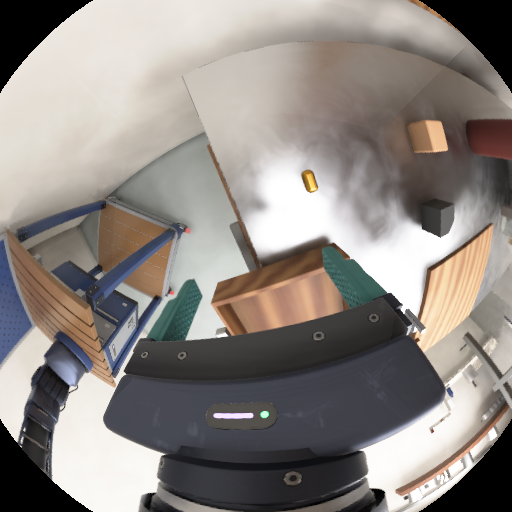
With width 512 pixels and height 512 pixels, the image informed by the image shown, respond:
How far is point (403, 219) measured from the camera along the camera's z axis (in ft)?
0.764

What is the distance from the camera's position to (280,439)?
0.086 feet

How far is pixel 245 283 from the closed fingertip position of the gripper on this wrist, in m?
0.084

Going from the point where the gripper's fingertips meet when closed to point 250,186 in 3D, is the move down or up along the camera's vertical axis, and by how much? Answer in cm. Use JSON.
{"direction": "up", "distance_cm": 10.4}

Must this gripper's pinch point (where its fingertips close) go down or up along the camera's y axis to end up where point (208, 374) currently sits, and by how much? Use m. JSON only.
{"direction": "down", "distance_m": 0.023}

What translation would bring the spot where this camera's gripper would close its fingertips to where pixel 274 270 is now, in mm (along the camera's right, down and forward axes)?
(22, 3, 83)

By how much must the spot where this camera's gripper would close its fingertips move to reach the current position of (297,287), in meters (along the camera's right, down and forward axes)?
(0.059, 0.031, 0.110)

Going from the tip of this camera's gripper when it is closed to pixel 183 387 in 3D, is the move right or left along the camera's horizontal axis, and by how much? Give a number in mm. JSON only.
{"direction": "left", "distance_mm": 25}

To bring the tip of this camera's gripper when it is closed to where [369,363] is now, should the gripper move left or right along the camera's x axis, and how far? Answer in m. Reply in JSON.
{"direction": "right", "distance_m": 0.029}

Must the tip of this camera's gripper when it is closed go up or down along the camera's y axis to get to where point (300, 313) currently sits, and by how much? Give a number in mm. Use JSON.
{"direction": "down", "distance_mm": 78}

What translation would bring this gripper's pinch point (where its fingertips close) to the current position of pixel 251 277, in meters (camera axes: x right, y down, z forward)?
(-0.008, 0.013, 0.089)

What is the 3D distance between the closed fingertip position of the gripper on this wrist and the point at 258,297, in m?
0.125

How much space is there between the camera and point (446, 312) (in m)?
0.314

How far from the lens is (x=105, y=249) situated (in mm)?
956

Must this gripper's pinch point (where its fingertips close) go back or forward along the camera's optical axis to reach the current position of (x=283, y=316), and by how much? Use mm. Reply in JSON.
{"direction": "forward", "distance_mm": 132}

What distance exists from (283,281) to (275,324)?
0.120m

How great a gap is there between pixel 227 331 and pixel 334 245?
19.7 centimetres

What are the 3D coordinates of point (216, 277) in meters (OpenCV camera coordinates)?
(-0.268, 0.146, 1.214)

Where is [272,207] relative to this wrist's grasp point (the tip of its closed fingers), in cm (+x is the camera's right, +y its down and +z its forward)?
(1.9, -7.8, 8.0)

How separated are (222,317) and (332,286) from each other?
0.168 metres
